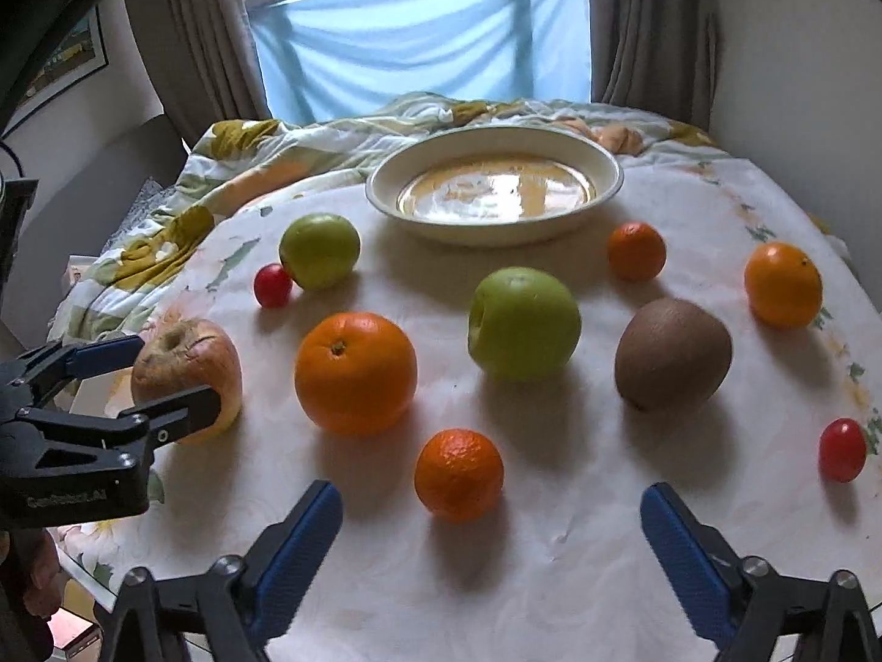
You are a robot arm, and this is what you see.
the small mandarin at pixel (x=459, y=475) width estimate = 0.033 meters.
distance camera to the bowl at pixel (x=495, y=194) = 0.278 meters.
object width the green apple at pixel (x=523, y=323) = 0.052 meters.
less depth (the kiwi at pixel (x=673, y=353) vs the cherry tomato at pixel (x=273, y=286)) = The kiwi.
